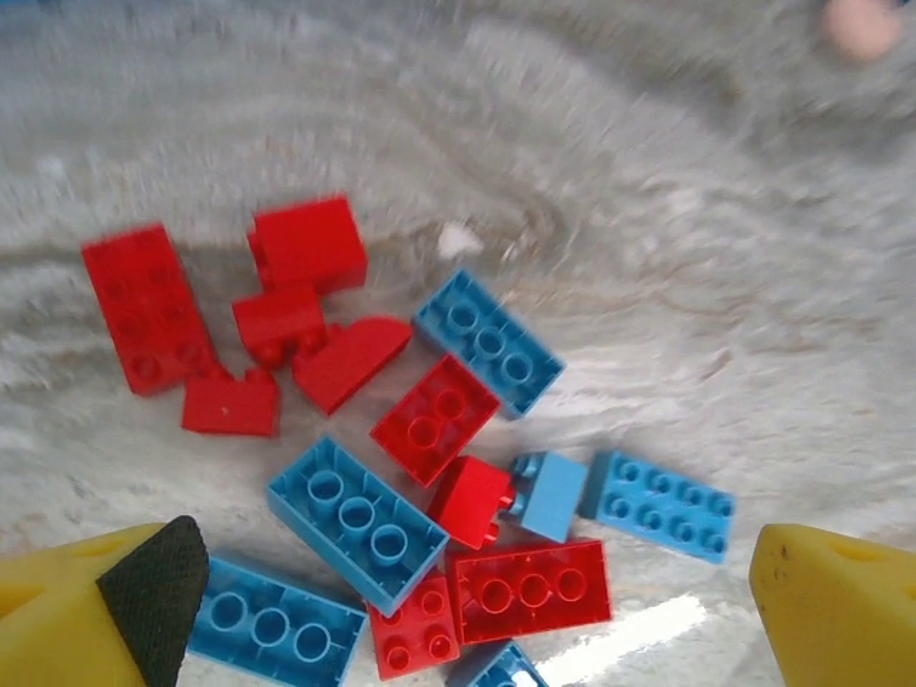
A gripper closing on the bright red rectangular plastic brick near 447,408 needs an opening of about 3.2 cm.
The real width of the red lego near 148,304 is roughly 3.3 cm.
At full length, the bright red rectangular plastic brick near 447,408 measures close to 4.6 cm.
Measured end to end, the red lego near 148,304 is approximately 6.5 cm.
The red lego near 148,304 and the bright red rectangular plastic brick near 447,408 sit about 12.5 cm from each other.
